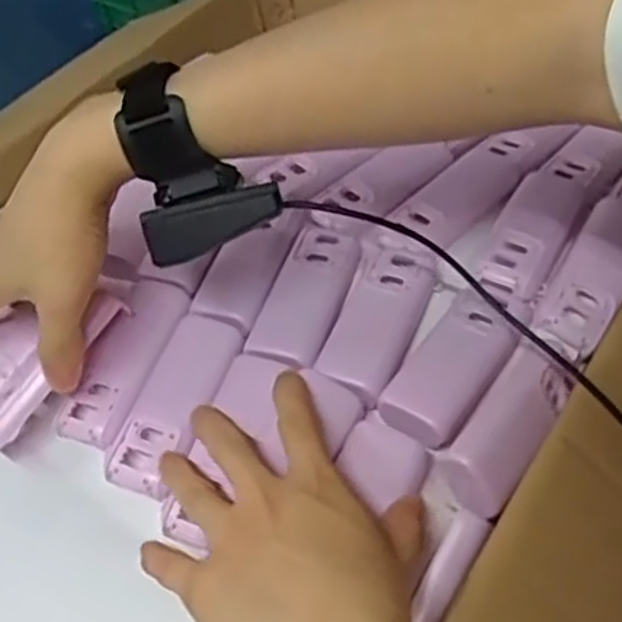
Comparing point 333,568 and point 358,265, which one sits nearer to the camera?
point 333,568

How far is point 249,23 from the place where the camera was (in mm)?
692

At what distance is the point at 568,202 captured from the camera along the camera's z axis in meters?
0.51

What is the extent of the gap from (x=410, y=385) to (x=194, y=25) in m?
0.39

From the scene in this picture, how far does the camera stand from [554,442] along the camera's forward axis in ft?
1.26

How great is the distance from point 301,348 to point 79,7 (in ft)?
5.92

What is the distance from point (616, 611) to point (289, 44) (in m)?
0.29

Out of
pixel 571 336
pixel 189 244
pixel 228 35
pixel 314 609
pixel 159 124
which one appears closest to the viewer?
pixel 314 609

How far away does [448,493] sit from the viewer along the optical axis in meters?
0.41

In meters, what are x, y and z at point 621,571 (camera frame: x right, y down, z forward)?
(0.143, 0.120, 0.378)

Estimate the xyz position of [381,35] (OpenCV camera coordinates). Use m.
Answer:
(0.029, -0.113, 0.331)

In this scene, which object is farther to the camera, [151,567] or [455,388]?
[455,388]

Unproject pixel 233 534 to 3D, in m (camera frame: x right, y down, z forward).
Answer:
(-0.032, 0.092, 0.337)

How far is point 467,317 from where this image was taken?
0.46 meters

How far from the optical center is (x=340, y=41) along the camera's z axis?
13.35 inches

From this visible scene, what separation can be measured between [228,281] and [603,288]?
22.1 cm

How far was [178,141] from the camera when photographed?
1.232 feet

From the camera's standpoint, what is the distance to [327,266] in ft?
1.60

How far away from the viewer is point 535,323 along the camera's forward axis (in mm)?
460

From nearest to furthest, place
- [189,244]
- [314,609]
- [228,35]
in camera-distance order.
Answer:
[314,609], [189,244], [228,35]

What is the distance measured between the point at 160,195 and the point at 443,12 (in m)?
0.16

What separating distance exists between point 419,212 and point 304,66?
18.8 cm
